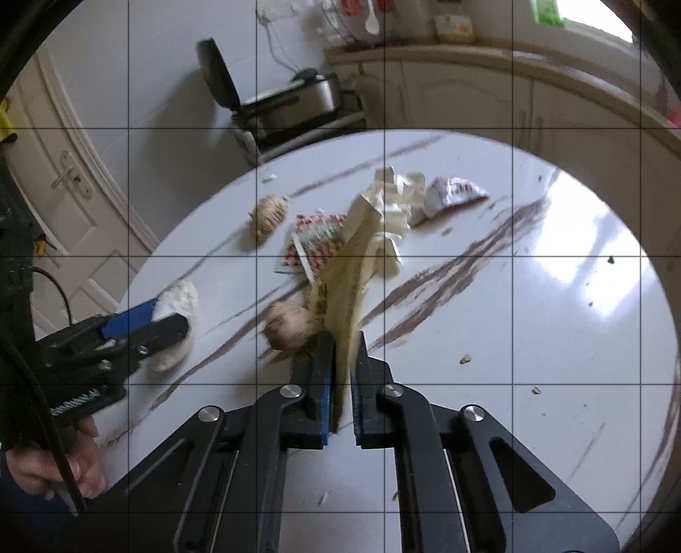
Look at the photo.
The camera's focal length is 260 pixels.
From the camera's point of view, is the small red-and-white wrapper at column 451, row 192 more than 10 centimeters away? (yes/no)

Yes

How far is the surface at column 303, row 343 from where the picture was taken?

I'd estimate 13.5 centimeters.

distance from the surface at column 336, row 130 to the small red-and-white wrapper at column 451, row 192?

About 78.6 centimeters, straight-line.

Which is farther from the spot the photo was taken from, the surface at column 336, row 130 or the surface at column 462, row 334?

The surface at column 336, row 130 is further.

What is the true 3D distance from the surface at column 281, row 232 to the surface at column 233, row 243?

It comes to 5.6 centimeters.

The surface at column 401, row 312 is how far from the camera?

Close to 15.9 centimeters.

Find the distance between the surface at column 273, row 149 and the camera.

That's 76.5 centimeters.

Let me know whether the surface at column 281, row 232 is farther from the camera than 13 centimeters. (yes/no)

Yes

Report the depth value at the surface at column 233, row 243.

That's 25.6 centimeters.

